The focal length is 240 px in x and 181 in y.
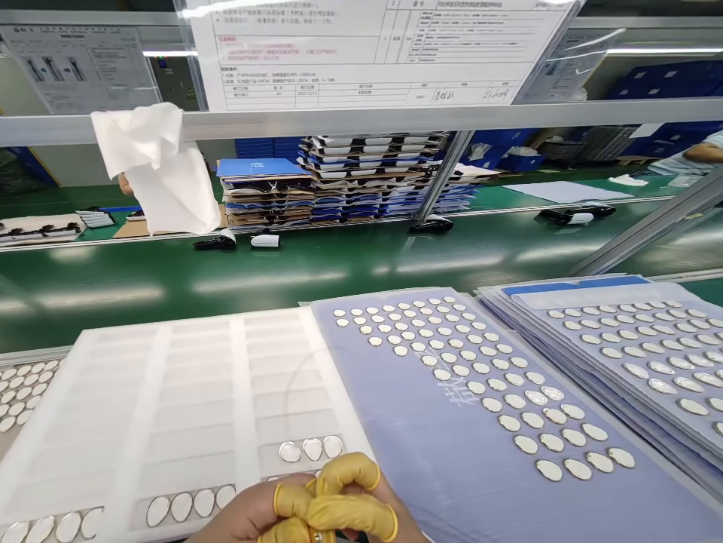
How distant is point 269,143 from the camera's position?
10.371 ft

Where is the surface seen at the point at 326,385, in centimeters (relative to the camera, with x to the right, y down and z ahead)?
(-5.8, 25.4, 40.4)

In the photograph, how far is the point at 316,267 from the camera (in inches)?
58.26

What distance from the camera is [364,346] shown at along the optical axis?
0.521m

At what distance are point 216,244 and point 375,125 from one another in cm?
81.4

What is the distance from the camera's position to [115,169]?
6.05 inches

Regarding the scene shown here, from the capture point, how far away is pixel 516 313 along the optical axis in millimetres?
705

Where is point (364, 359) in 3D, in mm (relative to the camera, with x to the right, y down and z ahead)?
(3, 229, 495)

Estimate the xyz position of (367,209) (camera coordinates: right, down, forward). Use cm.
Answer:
(2.1, -38.4, 117.3)

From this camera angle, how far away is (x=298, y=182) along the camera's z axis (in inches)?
37.54

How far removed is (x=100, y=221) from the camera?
0.770 metres

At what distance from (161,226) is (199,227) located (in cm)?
4.6

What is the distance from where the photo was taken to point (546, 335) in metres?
0.664

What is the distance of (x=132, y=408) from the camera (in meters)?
0.274
